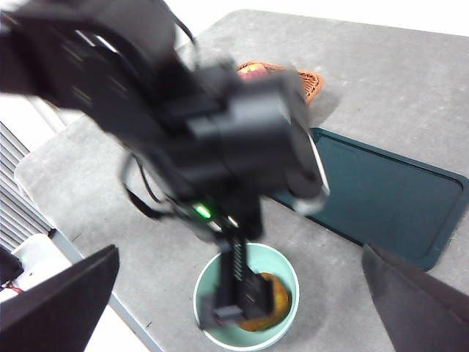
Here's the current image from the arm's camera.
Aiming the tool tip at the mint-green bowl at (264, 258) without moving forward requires one inch right and seven inches down.
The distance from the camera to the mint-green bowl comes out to sixteen inches.
